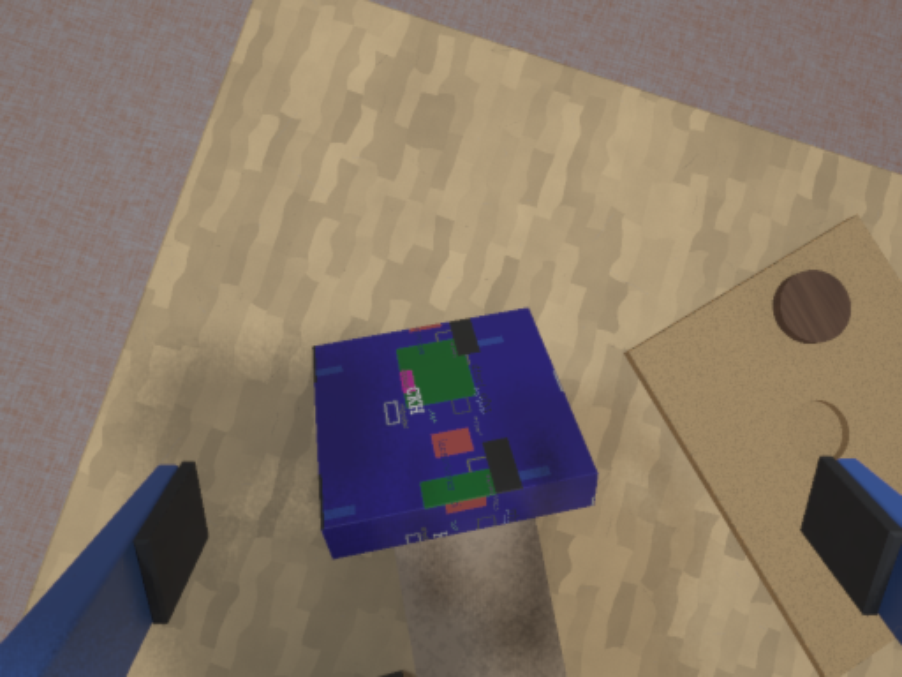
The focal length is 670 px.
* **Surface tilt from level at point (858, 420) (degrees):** 0
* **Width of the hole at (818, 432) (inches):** 1.4
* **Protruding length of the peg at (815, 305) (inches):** 0.3
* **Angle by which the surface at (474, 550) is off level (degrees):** 0
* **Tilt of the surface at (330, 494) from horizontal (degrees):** 40
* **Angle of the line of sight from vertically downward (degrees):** 7
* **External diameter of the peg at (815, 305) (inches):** 1.6
